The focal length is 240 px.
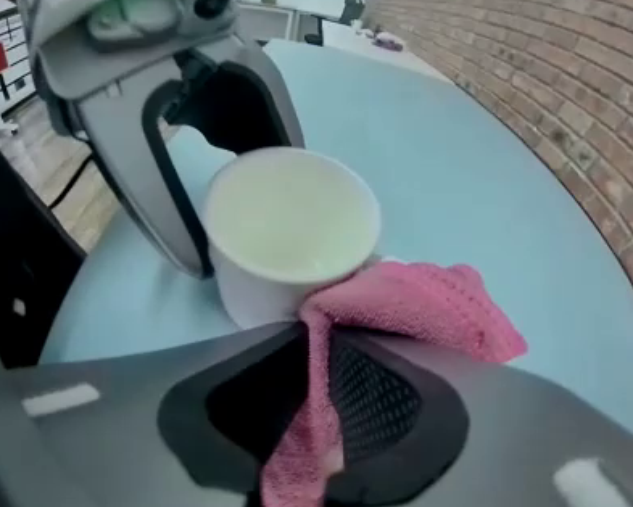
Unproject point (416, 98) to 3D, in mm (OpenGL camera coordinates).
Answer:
(258, 386, -510)

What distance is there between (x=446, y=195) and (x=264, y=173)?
0.884ft

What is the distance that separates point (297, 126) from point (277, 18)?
171.23 inches

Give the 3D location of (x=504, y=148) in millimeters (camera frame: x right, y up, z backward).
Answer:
(444, 226, -445)

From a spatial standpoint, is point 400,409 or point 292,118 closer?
point 400,409

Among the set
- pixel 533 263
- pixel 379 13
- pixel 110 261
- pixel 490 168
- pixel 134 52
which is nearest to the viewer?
pixel 134 52

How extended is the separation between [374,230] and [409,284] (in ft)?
0.089

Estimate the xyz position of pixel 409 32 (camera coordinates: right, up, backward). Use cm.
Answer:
(65.1, 147.9, -117.0)

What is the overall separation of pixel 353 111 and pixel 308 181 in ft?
1.165

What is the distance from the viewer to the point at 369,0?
215.4 centimetres

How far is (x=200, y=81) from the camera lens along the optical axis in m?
0.104

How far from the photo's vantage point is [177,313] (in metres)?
0.160

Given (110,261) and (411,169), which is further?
(411,169)

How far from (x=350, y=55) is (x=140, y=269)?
92.9 cm

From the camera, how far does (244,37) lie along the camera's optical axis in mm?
101

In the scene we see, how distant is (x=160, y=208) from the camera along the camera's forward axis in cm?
8.9

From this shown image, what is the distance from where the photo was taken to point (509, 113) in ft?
1.789

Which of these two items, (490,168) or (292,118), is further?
(490,168)

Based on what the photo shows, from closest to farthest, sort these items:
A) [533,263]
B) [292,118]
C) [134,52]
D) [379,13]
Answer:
[134,52] < [292,118] < [533,263] < [379,13]

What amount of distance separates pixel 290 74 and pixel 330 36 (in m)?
0.877

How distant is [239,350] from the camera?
8.0 cm

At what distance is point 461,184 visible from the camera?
31.4 cm

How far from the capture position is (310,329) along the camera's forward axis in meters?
0.110
